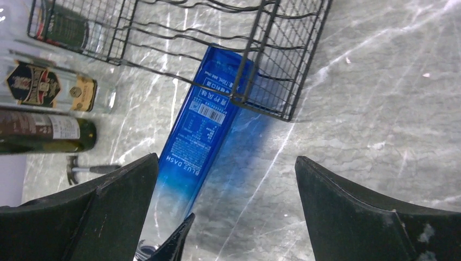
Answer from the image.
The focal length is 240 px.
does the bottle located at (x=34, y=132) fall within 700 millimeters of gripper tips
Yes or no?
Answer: yes
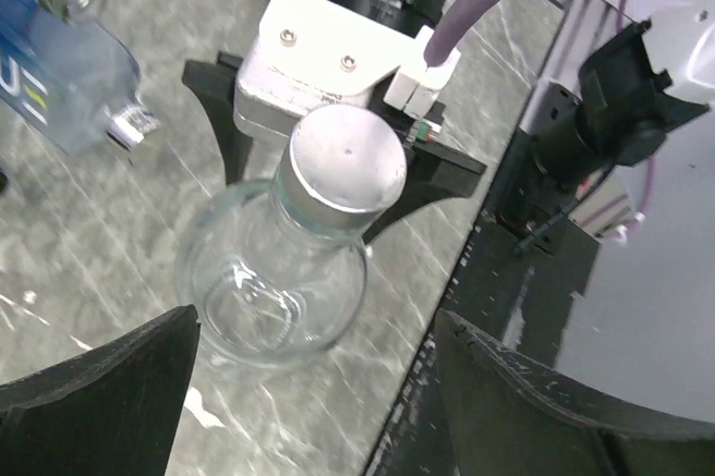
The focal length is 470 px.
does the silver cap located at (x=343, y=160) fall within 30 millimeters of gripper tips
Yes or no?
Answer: no
